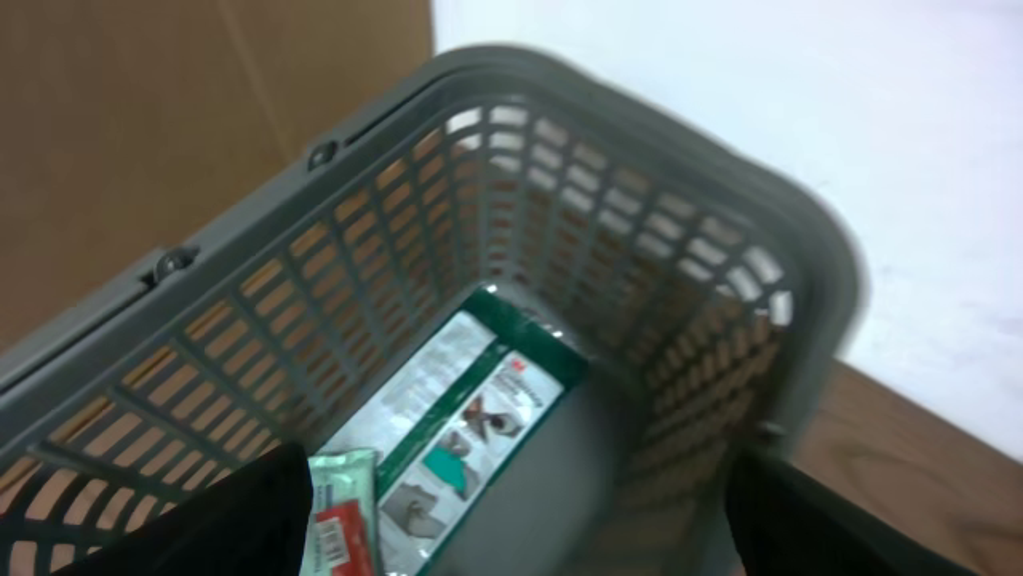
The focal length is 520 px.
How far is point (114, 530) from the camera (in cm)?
29.9
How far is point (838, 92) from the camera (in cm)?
39.6
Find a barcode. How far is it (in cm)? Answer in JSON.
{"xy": [331, 535], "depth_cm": 38.6}
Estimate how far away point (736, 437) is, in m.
0.256
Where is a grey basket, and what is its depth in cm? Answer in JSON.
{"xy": [505, 181], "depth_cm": 44.6}
